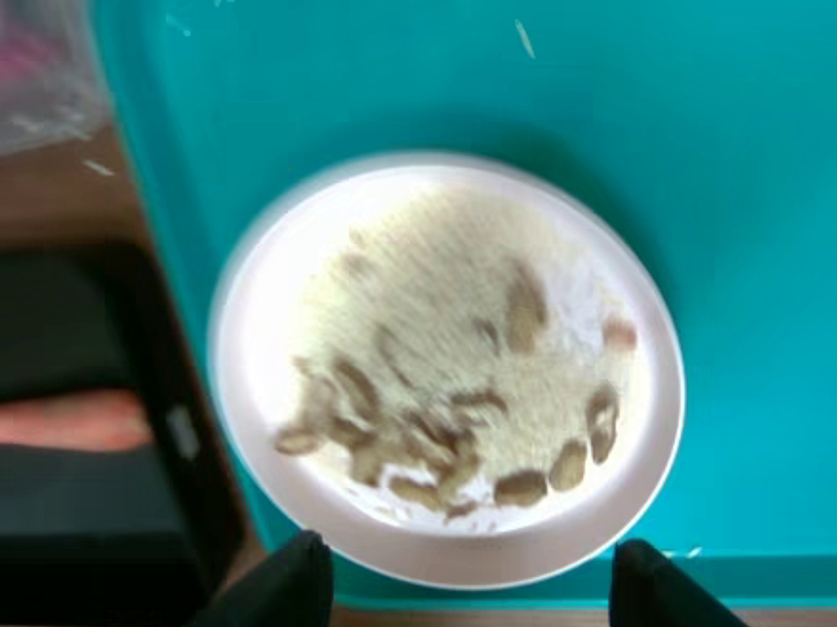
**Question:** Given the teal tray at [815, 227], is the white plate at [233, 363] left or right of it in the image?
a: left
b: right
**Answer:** a

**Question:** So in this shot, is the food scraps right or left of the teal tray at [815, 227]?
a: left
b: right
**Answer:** a

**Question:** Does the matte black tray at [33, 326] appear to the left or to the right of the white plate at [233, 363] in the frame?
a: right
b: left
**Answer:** b

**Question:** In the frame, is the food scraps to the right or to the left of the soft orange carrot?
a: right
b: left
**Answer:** a

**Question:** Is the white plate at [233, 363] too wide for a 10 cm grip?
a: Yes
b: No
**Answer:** a

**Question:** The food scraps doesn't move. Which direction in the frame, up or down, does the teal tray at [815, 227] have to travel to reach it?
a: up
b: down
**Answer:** b

